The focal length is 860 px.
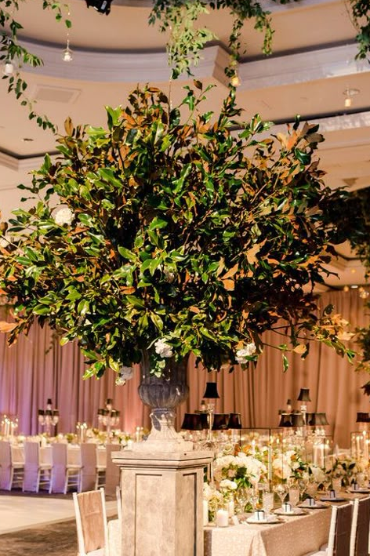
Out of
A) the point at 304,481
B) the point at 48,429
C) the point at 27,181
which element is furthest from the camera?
the point at 48,429

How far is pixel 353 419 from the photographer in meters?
16.8

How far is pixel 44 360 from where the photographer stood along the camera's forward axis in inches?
785

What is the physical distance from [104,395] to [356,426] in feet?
18.7

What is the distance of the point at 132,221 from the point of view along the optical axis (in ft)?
14.2

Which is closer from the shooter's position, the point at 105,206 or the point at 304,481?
the point at 105,206

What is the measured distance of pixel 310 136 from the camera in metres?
4.18

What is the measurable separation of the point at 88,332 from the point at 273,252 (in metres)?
0.99

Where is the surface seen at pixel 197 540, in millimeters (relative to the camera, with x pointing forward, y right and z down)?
(4560, 65, 1411)

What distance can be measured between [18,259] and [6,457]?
994 cm

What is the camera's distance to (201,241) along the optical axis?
14.0 feet

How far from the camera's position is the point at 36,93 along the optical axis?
7062mm

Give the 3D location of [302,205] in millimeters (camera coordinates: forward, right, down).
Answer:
(4188, 572, -355)

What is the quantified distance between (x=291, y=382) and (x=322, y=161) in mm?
9841

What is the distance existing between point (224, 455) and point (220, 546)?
58.1 inches

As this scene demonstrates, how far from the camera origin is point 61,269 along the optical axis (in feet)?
13.7

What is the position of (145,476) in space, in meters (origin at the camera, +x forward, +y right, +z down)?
(4.45, -0.21, 1.04)

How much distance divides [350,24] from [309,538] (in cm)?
366

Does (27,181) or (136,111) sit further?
(27,181)

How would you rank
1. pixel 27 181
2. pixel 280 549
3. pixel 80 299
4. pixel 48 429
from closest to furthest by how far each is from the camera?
pixel 80 299 → pixel 280 549 → pixel 27 181 → pixel 48 429

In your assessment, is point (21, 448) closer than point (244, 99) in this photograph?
No

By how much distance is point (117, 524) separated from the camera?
17.4 feet

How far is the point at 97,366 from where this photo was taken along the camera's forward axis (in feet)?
13.4
